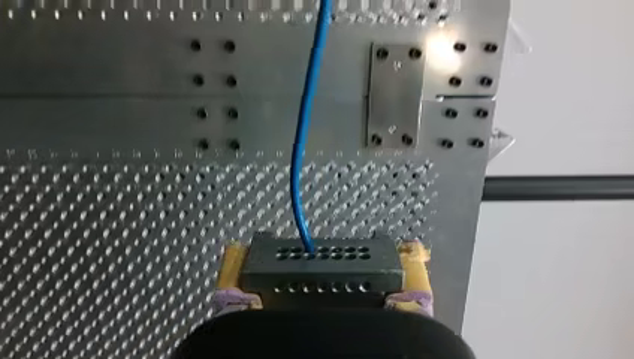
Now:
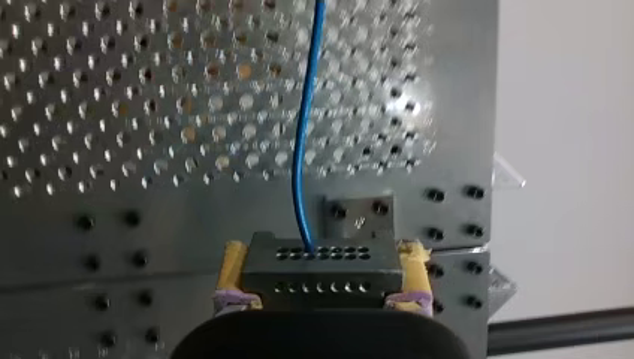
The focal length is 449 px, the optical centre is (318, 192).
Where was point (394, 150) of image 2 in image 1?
[431, 5]
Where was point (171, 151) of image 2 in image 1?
out of view
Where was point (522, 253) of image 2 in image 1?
[523, 111]
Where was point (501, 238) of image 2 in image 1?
[507, 96]
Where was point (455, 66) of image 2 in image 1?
out of view
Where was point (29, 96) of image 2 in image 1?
out of view
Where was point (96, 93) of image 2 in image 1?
out of view
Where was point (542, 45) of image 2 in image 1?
out of view
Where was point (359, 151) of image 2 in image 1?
[403, 5]
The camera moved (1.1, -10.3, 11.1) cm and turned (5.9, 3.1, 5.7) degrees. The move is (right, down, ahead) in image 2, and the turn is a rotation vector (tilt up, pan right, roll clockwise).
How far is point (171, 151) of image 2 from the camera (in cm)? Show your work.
Same point in image 1: out of view, so can't triangulate
Depth ≈ 30.2 cm
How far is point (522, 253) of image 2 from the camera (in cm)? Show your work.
Same point in image 1: (523, 111)
Lens distortion: small
With the camera's turn undone = (523, 111) rotated by (-5.9, -3.1, -5.7) degrees = (485, 141)
Parallax in y = 141 - 253 = -112 px
Pixels from centre = 141 - 192 = -51 px
Depth = (focal length * move down - pixels from centre * move ahead) / parallax = (449 * (-10.3) - (-51) * 11.1) / (-112) = (-4624.7 - (-566.1)) / (-112) = -4058.6 / (-112) = 36.2 cm
